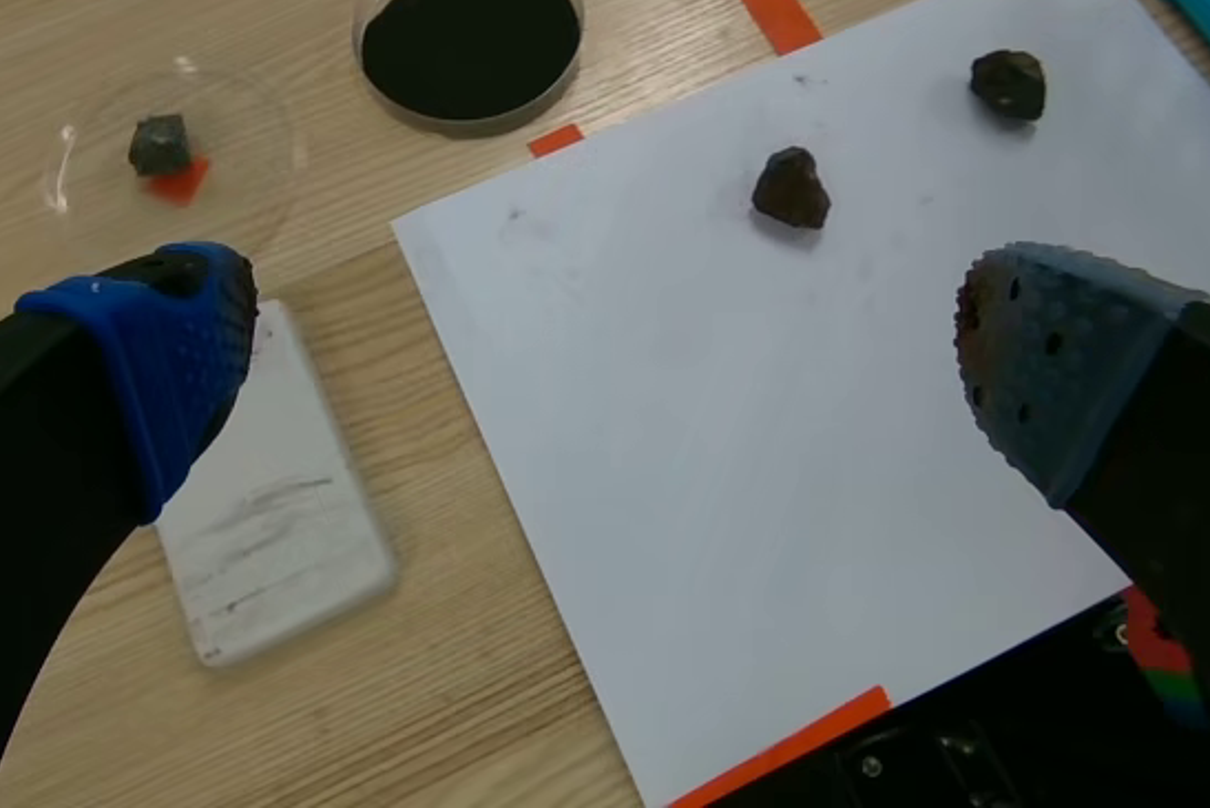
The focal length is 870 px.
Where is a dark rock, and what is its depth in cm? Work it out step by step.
Location: (788, 193)
Edges: (763, 171), (830, 204)
Apparent size = √((830 − 763)² + (204 − 171)²) = 75 px
Real size ≈ 2.5 cm
Distance from the camera = focal length × real size ÷ apparent size = 870 × 2.5 ÷ 75 = 29.0 cm
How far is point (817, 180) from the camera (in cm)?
29.6
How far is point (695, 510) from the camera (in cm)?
27.5
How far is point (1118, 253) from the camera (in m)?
0.30
